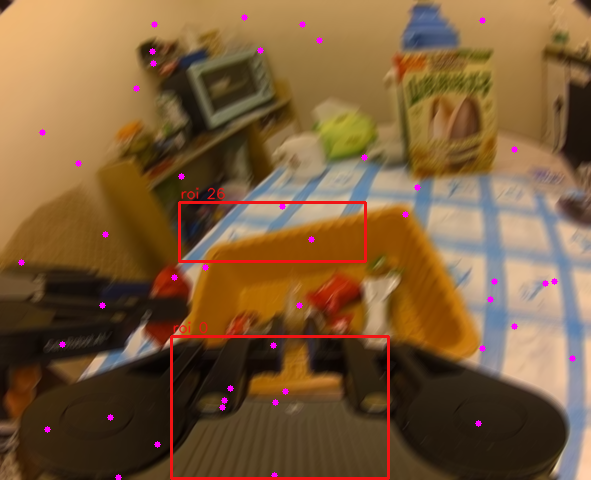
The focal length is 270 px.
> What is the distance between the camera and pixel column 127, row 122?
About 38.9 in.
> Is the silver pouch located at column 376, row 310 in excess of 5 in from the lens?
Yes
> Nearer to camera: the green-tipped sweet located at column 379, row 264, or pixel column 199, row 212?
the green-tipped sweet located at column 379, row 264
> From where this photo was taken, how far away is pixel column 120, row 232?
I'd estimate 41.2 in.
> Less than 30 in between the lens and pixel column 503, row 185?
Yes
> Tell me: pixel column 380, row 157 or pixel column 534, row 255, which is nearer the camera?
Pretty sure it's pixel column 534, row 255.
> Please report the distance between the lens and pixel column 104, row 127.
I'd estimate 35.8 in.
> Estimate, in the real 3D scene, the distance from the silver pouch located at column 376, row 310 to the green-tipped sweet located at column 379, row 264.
I'd say 3.0 in.
